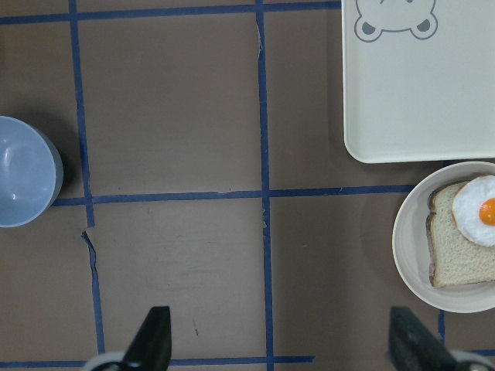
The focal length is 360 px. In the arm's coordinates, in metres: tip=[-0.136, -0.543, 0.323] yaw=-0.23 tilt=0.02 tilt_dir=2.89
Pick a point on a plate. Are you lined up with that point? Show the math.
Plate: pixel (410, 243)
Where the gripper would land: (263, 203)
Gap right in the picture ≈ 0.196 m
Gap up in the picture ≈ -0.055 m
Picture right, in the arm's axes = (cos(yaw), sin(yaw)) = (cos(-0.23), sin(-0.23)) = (0.974, -0.228)
Picture up, in the arm's axes = (-sin(yaw), cos(yaw)) = (0.228, 0.974)
Move = gap right × picture right + gap up × picture up = 0.196 × (0.974, -0.228) + (-0.055) × (0.228, 0.974) = (0.178, -0.098) m
New position = tip + move = (-0.136, -0.543) + (0.178, -0.098) = (0.042, -0.641) m
Distance to move = √(0.178² + (-0.098)²) = 0.203 m
Lined up (within 0.02 m)? 0.203 ≥ 0.02, so no
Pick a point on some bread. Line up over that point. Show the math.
Bread: pixel (461, 262)
Where the gripper would land: (263, 203)
Gap right in the picture ≈ 0.258 m
Gap up in the picture ≈ -0.077 m
Picture right, in the arm's axes = (cos(yaw), sin(yaw)) = (cos(-0.23), sin(-0.23)) = (0.974, -0.228)
Picture up, in the arm's axes = (-sin(yaw), cos(yaw)) = (0.228, 0.974)
Move = gap right × picture right + gap up × picture up = 0.258 × (0.974, -0.228) + (-0.077) × (0.228, 0.974) = (0.234, -0.134) m
New position = tip + move = (-0.136, -0.543) + (0.234, -0.134) = (0.098, -0.677) m
Distance to move = √(0.234² + (-0.134)²) = 0.270 m
Lined up already (within 0.02 m)? 0.270 ≥ 0.02, so no
